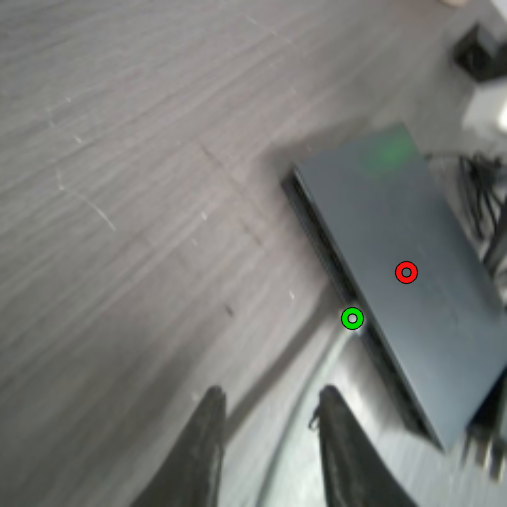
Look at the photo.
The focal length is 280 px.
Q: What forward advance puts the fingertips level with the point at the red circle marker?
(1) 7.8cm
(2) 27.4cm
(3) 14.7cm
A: 1
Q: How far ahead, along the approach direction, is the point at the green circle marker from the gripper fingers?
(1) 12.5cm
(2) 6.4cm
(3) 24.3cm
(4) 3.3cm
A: 2
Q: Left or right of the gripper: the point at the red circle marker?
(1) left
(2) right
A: 2
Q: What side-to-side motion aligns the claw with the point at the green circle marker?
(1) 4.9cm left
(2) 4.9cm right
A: 2
